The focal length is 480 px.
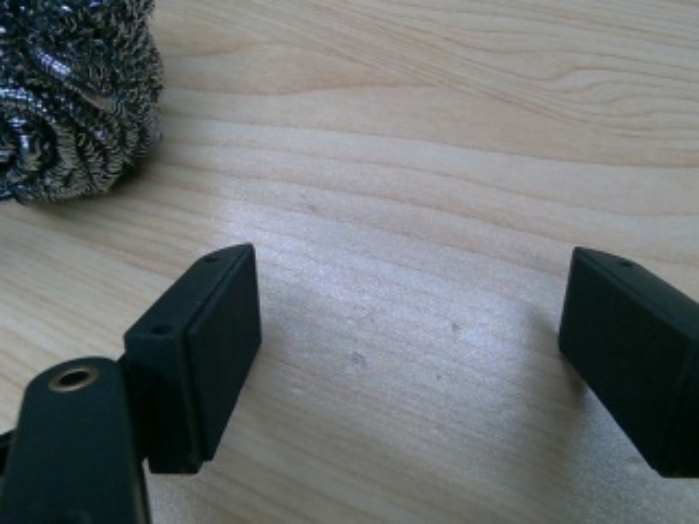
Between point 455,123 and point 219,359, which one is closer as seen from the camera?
point 219,359

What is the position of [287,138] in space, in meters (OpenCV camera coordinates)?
(-0.017, -0.035, 0.135)

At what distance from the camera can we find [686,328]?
6.1 centimetres

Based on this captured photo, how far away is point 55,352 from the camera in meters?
0.107

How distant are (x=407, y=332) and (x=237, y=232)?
0.049 metres

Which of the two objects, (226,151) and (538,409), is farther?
(226,151)

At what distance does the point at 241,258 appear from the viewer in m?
0.087

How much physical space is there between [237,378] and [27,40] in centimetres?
7.5

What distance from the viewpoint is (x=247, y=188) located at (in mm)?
127

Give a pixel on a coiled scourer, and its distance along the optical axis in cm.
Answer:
[29,92], 9.4 cm

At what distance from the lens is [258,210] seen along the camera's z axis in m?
0.123

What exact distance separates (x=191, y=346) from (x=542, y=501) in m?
0.073

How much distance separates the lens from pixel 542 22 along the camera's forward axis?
0.155m

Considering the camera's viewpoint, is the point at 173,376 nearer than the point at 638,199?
Yes

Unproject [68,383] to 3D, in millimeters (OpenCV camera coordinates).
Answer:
(-36, 16, 63)

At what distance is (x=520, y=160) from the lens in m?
0.128

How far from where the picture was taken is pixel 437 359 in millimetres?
104

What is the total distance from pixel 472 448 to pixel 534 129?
0.293 ft
